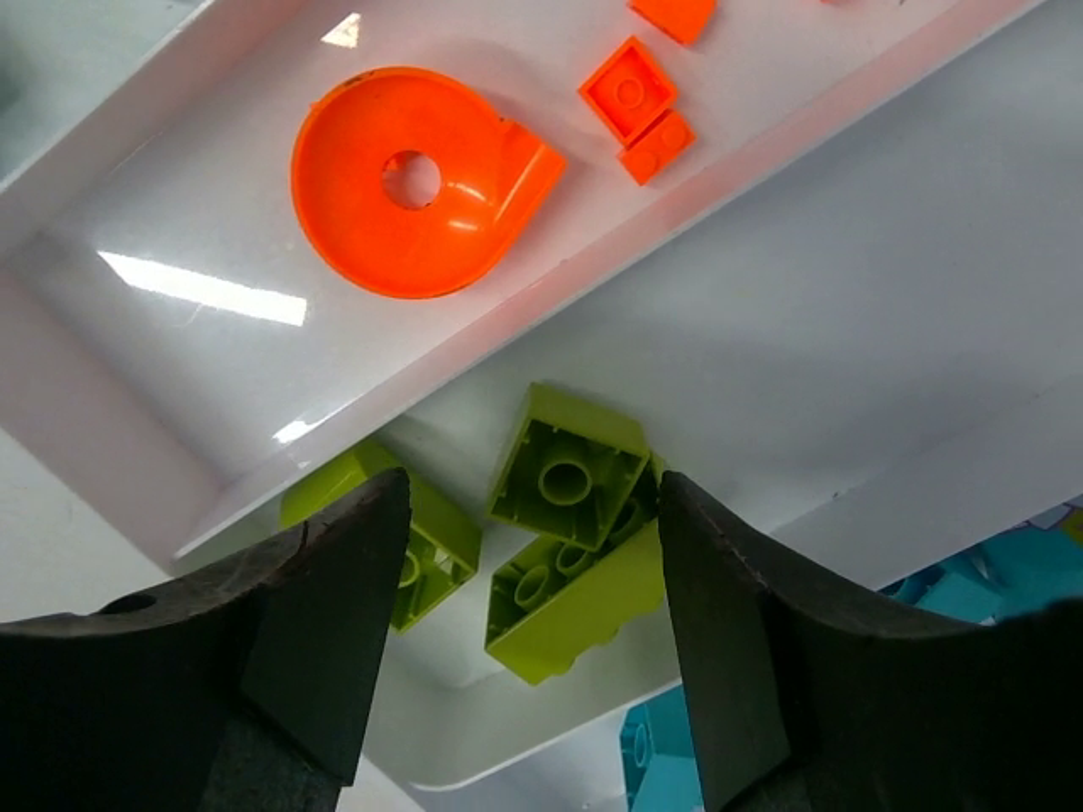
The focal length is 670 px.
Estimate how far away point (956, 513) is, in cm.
16.7
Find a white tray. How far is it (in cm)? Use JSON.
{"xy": [178, 413], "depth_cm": 17.9}
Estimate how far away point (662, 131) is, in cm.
14.3
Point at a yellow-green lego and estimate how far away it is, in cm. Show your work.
Pixel: (577, 457)
Edges: (548, 536), (596, 404)
Size in pixels = sqrt((596 - 548)**2 + (536 - 404)**2) = 140 px
Real size ~ 3.6 cm
Distance = focal length * real size / size in pixels = 670 * 3.6 / 140 = 17.2 cm
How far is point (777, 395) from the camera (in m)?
0.18
